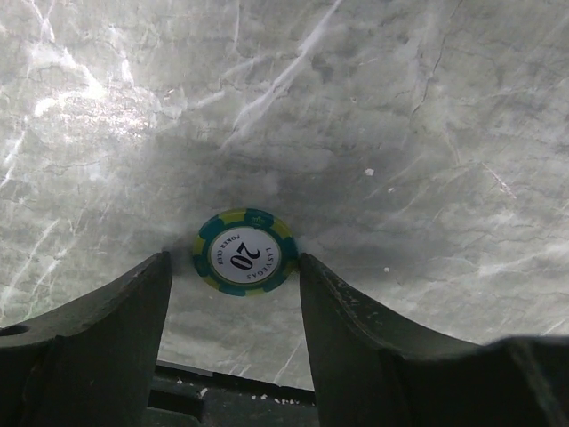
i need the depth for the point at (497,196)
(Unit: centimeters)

Roughly 14.5 centimetres.

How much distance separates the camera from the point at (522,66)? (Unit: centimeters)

Estimated at 12.3 centimetres.

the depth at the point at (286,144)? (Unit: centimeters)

12.9 centimetres.

